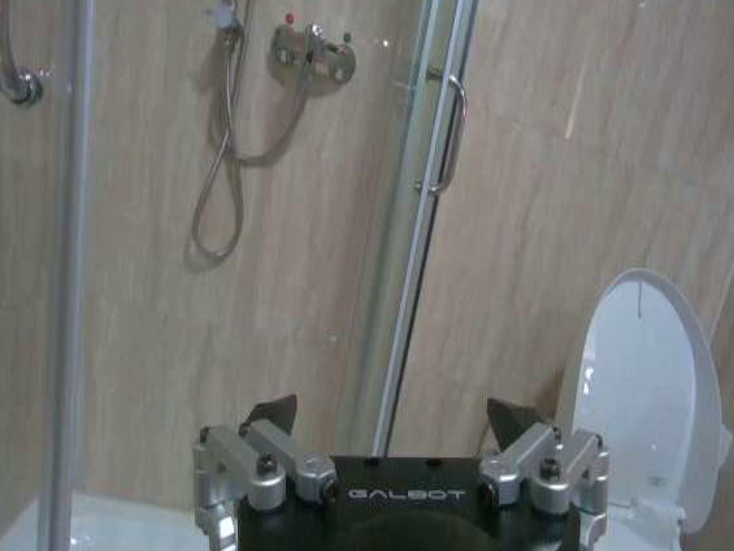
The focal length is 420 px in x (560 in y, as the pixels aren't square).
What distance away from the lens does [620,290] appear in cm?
101.8

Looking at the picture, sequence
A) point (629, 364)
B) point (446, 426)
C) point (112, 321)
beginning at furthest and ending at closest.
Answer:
point (446, 426) > point (112, 321) > point (629, 364)

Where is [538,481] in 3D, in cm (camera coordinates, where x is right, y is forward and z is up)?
(5.3, 13.1, -4.8)

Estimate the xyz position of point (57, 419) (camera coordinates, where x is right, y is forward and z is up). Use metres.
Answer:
(-0.290, 0.399, -0.101)

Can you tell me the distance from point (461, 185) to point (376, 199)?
24.0 centimetres

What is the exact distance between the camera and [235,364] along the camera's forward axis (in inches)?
45.50

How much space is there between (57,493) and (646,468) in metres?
1.177

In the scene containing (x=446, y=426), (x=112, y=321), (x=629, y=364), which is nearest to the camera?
(x=629, y=364)

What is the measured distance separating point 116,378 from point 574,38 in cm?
142.0

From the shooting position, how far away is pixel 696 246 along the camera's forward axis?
4.275ft

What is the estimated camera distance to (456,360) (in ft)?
4.054

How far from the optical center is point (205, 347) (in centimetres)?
113.9

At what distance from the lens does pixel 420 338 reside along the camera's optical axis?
120.4cm

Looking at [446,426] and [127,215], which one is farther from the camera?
[446,426]

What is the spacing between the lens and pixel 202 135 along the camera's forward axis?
3.473ft

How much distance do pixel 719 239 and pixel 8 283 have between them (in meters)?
1.943

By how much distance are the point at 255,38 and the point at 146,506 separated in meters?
0.996

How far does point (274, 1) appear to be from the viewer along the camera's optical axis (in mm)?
1037

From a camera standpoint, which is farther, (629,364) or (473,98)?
(473,98)

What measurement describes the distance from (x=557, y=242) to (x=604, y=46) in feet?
1.405

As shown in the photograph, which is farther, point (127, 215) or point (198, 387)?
point (198, 387)

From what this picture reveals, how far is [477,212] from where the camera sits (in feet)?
3.881

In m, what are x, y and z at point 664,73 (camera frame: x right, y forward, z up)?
(0.864, 1.206, 0.440)
